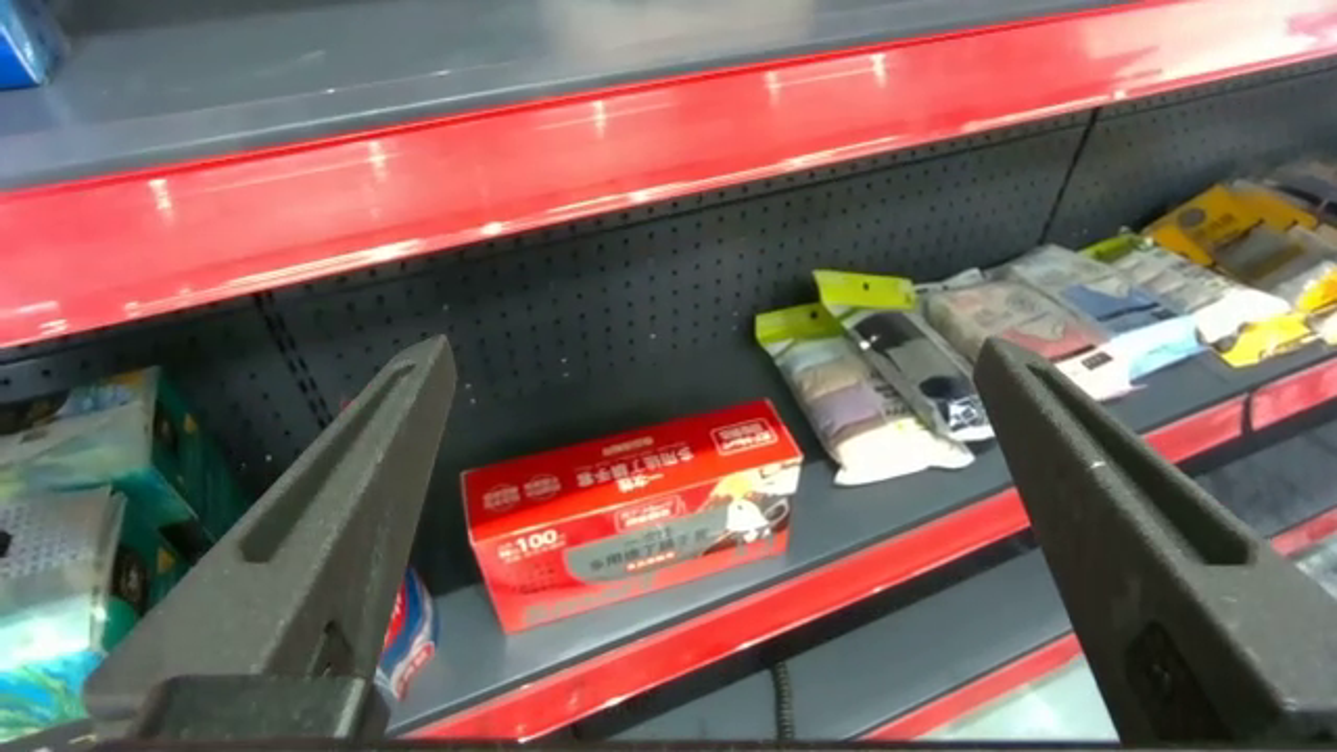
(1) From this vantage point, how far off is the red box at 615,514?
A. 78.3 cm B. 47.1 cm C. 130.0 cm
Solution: B
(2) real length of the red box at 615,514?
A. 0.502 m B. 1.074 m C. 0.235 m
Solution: C
